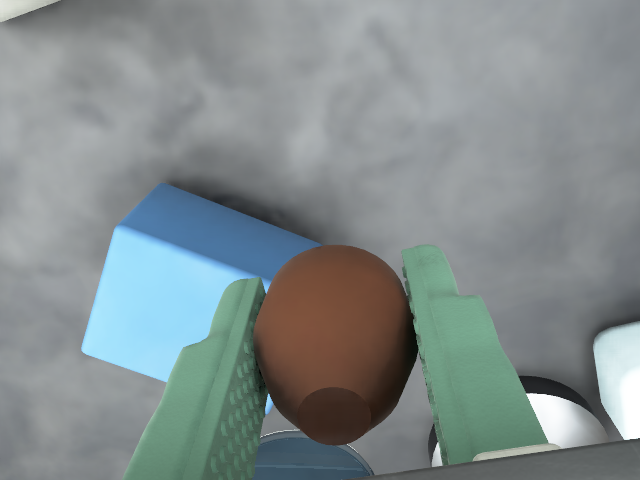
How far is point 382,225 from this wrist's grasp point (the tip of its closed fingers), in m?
0.105

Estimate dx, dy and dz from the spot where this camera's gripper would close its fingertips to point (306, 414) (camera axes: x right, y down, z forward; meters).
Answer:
(-0.007, 0.018, -0.046)

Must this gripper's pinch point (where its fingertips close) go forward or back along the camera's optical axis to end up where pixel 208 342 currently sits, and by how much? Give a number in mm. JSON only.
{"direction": "back", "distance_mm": 29}

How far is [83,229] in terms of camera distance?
0.259 m

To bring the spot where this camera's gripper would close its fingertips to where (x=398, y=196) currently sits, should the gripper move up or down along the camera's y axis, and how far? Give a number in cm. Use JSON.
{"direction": "up", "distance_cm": 3.4}

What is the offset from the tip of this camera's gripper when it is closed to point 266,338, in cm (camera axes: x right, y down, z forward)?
(-1.6, 0.6, -3.4)

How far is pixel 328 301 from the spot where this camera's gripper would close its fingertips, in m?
0.038

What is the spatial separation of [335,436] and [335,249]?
43 mm

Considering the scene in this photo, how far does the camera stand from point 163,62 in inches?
8.97

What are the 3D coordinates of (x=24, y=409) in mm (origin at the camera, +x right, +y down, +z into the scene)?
(-160, 92, 303)

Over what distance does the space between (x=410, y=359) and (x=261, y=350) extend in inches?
1.26

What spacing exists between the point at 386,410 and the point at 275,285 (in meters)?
0.037

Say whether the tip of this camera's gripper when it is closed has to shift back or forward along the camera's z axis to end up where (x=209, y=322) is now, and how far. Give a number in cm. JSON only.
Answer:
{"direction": "forward", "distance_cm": 6.0}

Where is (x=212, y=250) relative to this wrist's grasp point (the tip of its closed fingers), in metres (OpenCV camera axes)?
(-0.045, -0.011, 0.057)

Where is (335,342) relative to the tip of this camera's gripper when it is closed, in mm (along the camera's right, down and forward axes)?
(-2, 5, -44)

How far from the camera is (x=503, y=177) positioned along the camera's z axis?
241mm

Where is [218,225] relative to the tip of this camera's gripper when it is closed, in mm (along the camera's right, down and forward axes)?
(-47, -21, 78)

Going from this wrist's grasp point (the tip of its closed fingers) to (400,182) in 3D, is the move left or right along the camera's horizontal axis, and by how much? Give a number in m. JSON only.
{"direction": "right", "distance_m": 0.030}

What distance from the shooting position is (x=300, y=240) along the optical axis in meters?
0.249

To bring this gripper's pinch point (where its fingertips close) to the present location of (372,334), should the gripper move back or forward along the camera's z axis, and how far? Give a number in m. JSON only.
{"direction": "back", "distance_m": 0.042}
